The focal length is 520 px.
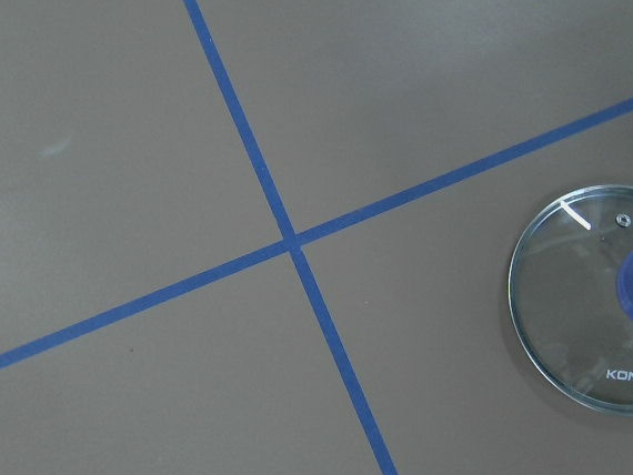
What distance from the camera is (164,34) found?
0.434 metres

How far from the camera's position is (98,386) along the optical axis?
1.229 ft

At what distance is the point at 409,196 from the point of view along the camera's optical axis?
408 millimetres

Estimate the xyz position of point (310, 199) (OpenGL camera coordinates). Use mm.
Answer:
(-5, 30, -406)

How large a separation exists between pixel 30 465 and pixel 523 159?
1.432ft

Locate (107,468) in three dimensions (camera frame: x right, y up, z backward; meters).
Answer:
(-0.149, -0.165, -0.363)

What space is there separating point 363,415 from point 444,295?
0.355 feet

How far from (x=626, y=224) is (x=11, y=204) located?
48.2cm

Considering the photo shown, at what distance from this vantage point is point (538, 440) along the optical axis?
0.370 meters

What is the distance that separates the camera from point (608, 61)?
0.434 meters

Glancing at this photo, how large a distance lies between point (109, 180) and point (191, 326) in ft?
0.438

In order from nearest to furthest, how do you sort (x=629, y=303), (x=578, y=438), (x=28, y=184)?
(x=629, y=303) < (x=578, y=438) < (x=28, y=184)

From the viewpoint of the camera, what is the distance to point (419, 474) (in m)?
0.365

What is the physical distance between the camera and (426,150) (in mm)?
416

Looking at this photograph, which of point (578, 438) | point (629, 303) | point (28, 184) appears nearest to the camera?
point (629, 303)

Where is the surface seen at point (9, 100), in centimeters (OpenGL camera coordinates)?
(-24.8, 11.1, -42.0)

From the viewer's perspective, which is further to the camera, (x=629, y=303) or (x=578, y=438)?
(x=578, y=438)

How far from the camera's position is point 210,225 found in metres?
0.401

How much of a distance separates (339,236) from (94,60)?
0.249 meters

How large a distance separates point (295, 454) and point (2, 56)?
15.59 inches

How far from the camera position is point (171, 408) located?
0.372 m

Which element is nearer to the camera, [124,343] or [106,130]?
[124,343]
